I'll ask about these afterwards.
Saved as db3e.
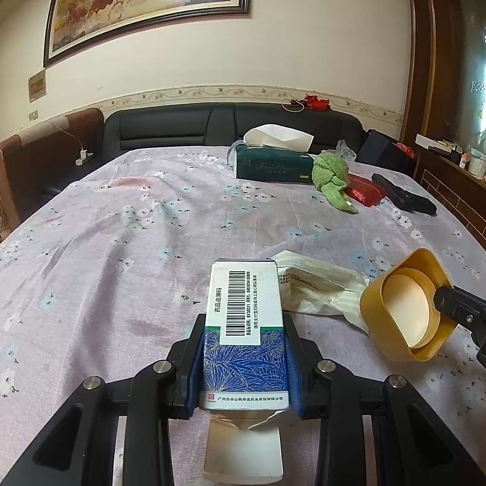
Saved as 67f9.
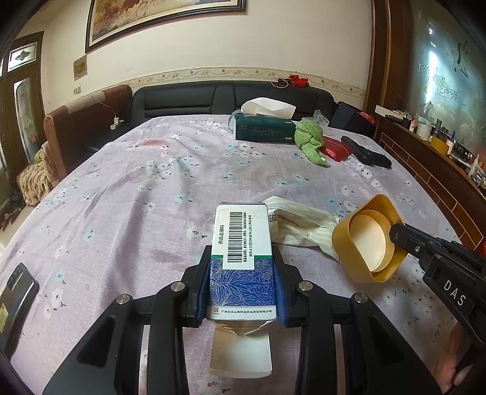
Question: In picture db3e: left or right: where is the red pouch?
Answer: right

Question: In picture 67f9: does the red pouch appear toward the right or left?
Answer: right

